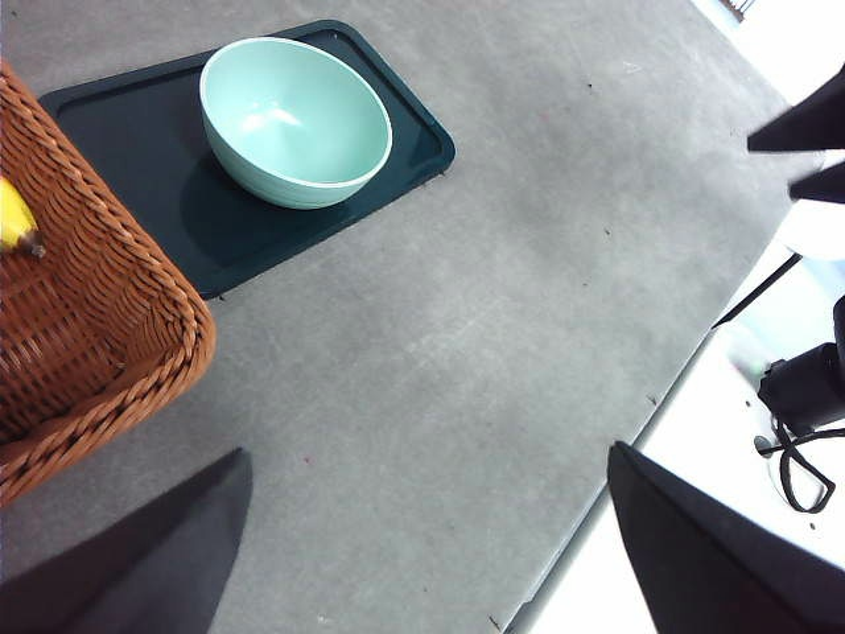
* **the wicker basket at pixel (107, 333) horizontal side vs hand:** left
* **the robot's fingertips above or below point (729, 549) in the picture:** above
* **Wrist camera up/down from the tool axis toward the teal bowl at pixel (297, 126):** up
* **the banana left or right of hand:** left
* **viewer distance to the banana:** 288 mm
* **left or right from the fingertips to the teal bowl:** left
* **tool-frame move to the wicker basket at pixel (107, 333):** 171 mm to the left / 47 mm down / 187 mm forward
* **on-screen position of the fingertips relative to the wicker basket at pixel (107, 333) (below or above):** below
